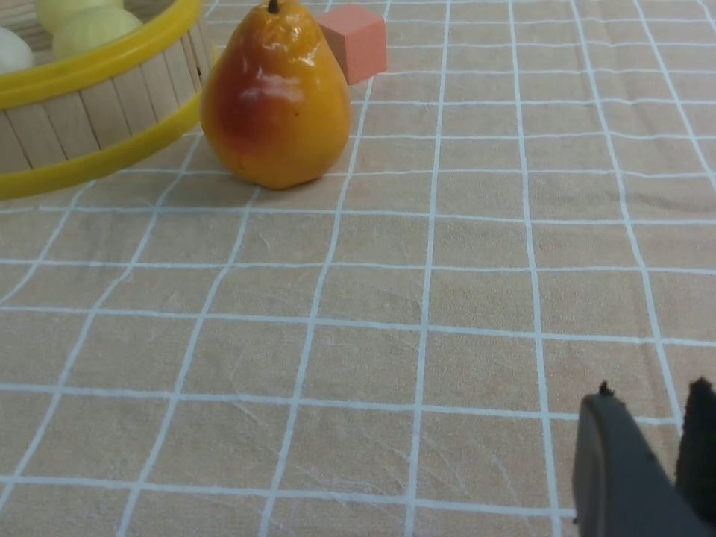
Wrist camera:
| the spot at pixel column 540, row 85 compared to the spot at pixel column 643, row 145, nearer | the spot at pixel column 643, row 145 |
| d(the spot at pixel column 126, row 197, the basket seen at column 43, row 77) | 0.070 meters |
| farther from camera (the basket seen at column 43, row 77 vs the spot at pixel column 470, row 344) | the basket seen at column 43, row 77 |
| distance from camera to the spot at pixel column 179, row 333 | 0.295 meters |
